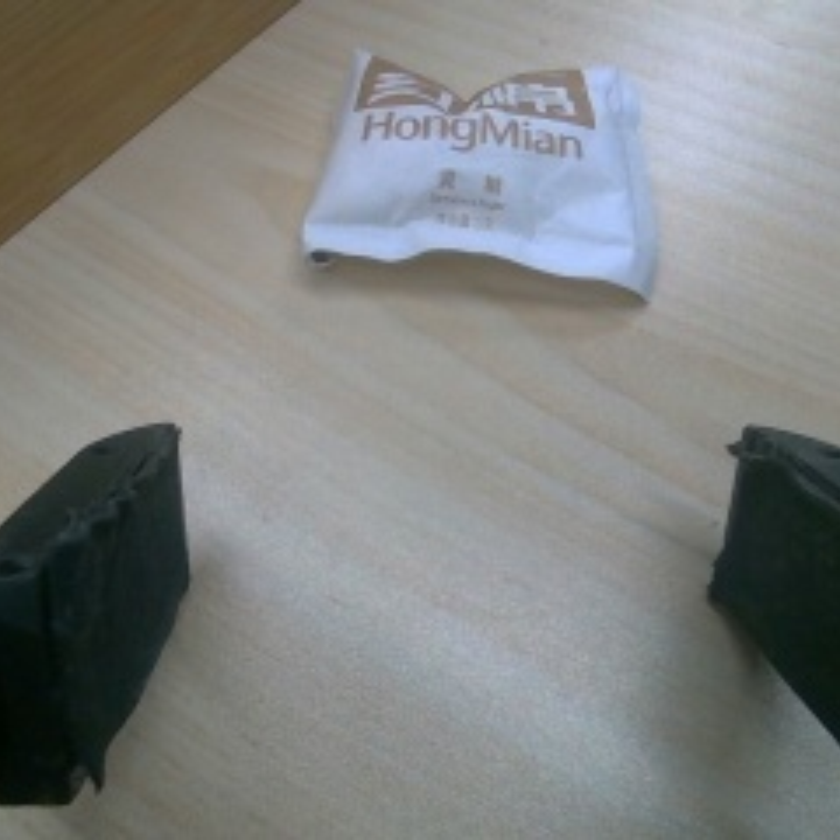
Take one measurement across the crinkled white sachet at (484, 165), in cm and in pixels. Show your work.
Real size ≈ 5.6 cm
Opposite edges: (329, 148), (649, 185)
Size in pixels = √((649 − 329)² + (185 − 148)²) = 322 px
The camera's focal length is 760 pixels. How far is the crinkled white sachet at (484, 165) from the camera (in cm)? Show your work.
Distance = focal length × real size ÷ size in pixels = 760 × 5.6 ÷ 322 = 13.2 cm
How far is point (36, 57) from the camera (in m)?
0.12
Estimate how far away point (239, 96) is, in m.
0.15
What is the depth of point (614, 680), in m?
0.10
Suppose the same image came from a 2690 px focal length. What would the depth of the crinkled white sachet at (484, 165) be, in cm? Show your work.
Distance = focal length × real size ÷ size in pixels = 2690 × 5.6 ÷ 322 = 46.8 cm
